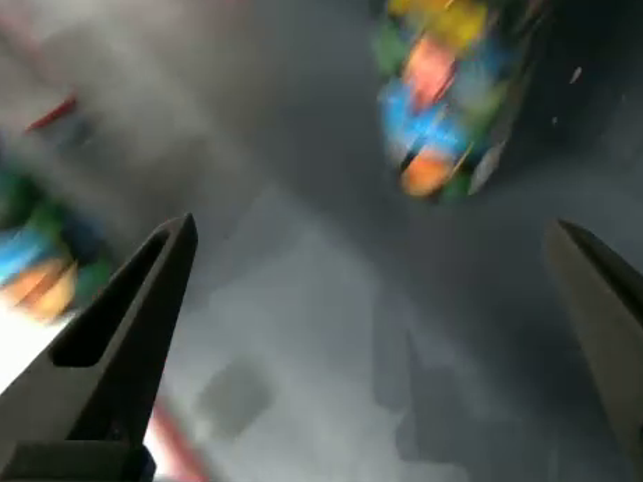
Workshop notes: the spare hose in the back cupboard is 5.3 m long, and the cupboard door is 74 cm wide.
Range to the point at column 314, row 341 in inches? 11 in.
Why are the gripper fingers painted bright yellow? They aren't yellow; they're dark grey or black.
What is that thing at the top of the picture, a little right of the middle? A blurry, multicoloured object or bundle
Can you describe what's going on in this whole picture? A blurry view looks past two dark gripper fingers toward a smooth grey surface. Two clusters of brightly coloured shapes, in blues, greens and oranges, appear near the top and at the left edge. Some red details and a bright white patch show up along the left side.
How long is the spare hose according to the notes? The notes say the spare hose is 5.3 m long.
